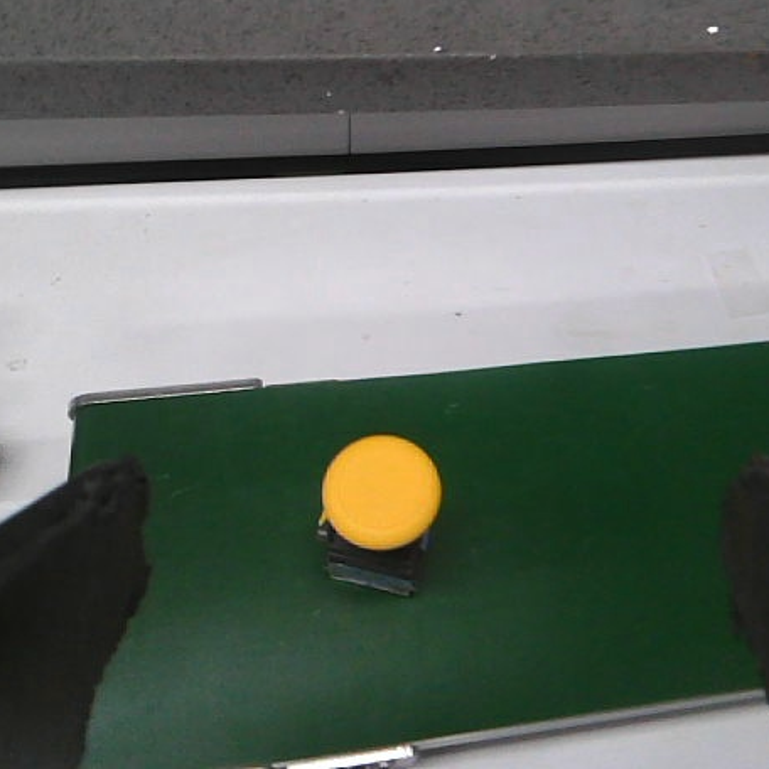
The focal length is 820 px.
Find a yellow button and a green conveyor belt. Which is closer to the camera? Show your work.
Yellow button: at (383, 483), depth ≈ 28.2 cm
Green conveyor belt: at (570, 599), depth ≈ 32.5 cm
Comparison: 28.2 < 32.5
Closer: yellow button
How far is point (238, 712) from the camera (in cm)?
29.5
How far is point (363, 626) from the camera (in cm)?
31.3
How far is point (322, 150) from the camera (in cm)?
50.6
